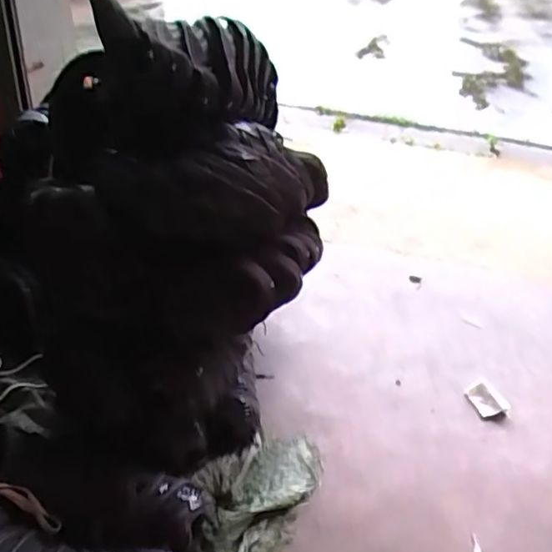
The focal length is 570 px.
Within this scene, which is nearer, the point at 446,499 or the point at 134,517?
the point at 134,517

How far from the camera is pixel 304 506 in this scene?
1032 millimetres

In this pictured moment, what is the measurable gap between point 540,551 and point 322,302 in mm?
693

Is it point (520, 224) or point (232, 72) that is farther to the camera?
point (520, 224)

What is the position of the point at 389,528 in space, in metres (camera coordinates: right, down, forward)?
(0.203, 0.449, 1.027)

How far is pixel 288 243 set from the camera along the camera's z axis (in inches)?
38.27

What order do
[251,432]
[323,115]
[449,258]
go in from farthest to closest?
[323,115]
[449,258]
[251,432]

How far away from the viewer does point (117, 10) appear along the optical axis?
750 millimetres

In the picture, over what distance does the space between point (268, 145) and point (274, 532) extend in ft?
2.195

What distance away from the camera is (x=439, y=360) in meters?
1.390

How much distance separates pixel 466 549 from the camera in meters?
1.014

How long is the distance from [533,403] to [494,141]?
171.6 cm

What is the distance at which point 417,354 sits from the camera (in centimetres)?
137.7

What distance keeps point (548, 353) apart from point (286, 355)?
0.679 meters

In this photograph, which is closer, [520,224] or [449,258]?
[449,258]

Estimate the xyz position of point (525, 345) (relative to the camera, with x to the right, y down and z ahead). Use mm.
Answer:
(644, 179, 1479)

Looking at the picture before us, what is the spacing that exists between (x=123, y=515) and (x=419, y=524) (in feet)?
1.736

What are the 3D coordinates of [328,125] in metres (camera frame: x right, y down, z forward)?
(0.226, -0.642, 2.436)

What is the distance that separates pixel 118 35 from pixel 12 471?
0.683 metres

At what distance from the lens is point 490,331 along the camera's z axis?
151.6 cm

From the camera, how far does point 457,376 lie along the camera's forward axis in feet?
4.453

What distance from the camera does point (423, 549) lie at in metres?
1.002

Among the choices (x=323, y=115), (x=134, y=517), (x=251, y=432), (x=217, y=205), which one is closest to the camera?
(x=134, y=517)
